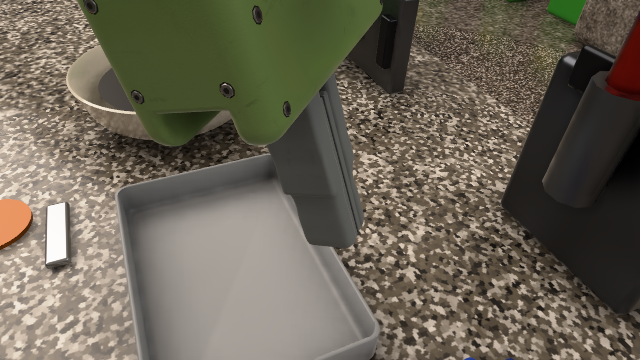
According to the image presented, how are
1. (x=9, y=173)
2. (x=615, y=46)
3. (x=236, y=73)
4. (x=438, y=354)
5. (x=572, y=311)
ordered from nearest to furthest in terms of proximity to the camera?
(x=236, y=73) < (x=438, y=354) < (x=572, y=311) < (x=9, y=173) < (x=615, y=46)

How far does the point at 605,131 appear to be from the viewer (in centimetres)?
25.7

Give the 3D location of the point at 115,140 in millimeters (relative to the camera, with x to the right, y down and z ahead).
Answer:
(-212, -41, 463)

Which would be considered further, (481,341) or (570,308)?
(570,308)

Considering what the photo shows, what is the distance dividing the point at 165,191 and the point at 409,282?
0.217 meters

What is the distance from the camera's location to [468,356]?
11.64 inches

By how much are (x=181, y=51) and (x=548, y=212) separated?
0.331 m

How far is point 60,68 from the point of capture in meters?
0.576

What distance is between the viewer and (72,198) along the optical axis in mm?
395

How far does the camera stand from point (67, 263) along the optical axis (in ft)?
1.109

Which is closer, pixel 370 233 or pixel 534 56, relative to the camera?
pixel 370 233

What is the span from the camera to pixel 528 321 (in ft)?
1.042

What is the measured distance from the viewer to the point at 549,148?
0.337 meters

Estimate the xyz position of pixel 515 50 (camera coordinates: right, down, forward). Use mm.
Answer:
(1145, -758, 2609)

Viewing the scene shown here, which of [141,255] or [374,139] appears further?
[374,139]

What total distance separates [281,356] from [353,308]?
0.189ft

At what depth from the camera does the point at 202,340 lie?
0.294 meters

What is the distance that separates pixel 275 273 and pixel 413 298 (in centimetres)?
10.4

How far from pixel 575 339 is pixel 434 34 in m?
2.689

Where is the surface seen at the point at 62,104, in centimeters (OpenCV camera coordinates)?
(-29.5, -8.7, 51.1)

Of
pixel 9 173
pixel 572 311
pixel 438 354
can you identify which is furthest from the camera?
pixel 9 173

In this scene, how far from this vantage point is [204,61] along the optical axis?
106 millimetres

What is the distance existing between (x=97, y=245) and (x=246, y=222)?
118mm
